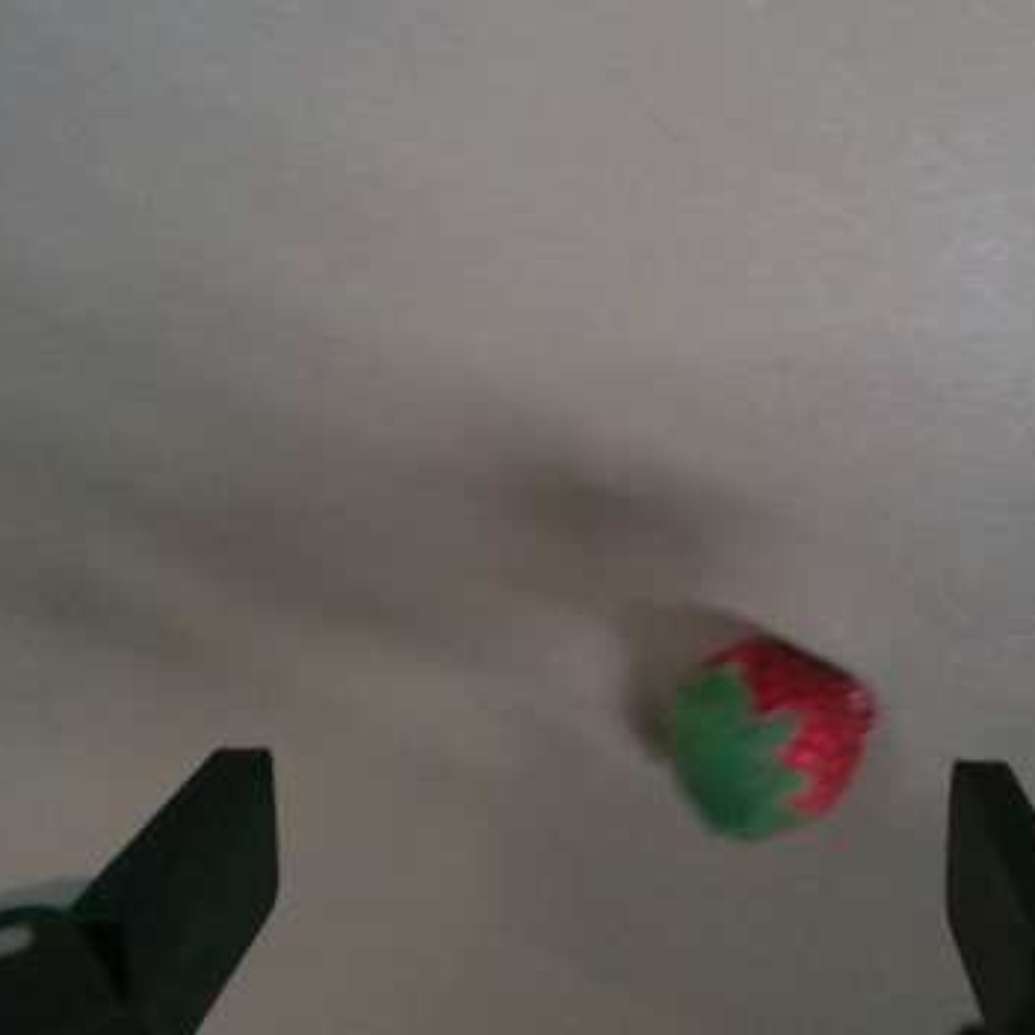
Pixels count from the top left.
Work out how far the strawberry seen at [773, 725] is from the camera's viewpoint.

19.3 cm

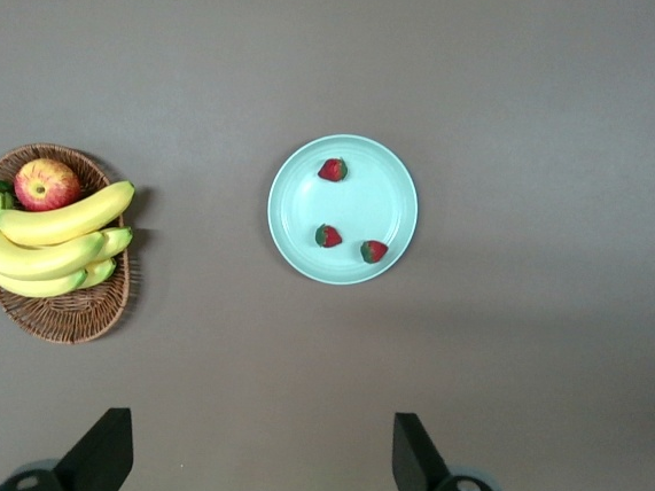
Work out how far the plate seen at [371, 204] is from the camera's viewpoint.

60.9 cm

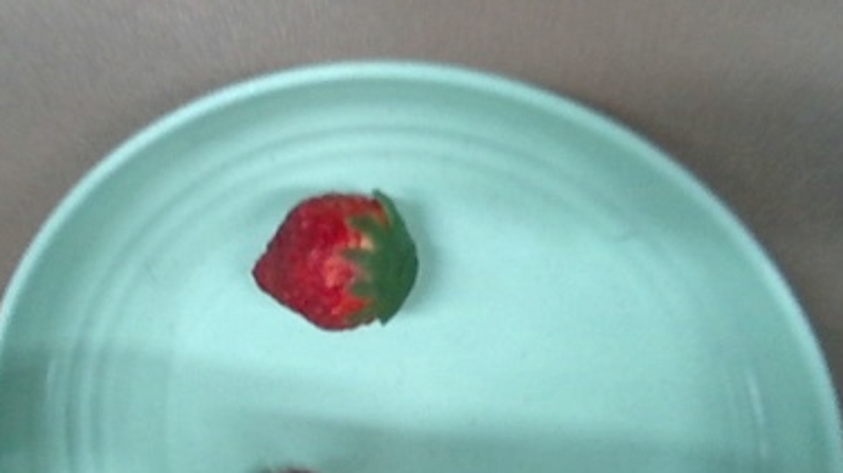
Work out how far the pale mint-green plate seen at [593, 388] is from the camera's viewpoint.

20.5 cm

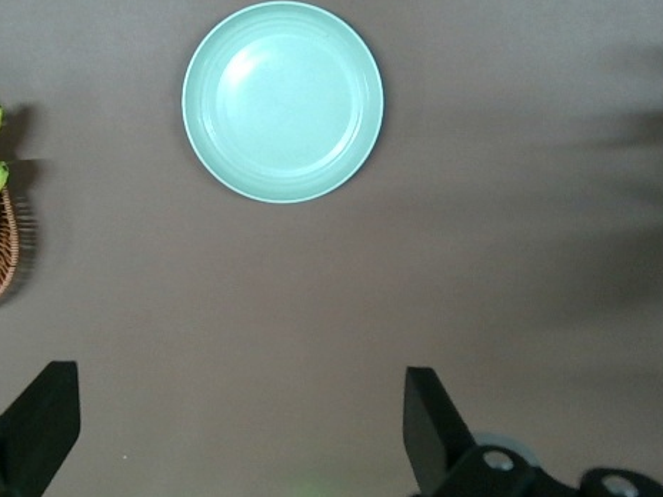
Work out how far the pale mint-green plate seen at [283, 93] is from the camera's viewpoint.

56.5 cm

